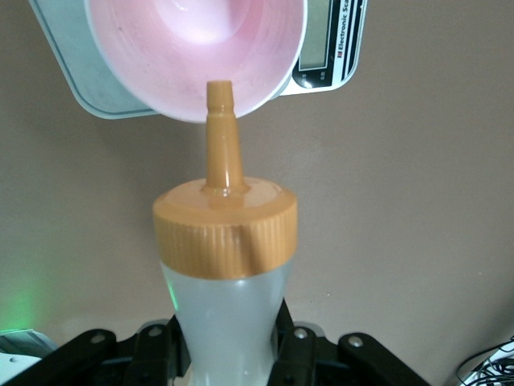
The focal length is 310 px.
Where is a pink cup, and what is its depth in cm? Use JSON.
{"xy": [163, 47], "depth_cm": 15.9}
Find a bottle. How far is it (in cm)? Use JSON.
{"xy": [226, 225], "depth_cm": 8.4}
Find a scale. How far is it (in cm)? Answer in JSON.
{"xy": [325, 66], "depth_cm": 23.1}
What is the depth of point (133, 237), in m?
0.351
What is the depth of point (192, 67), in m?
0.166
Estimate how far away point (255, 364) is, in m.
0.106
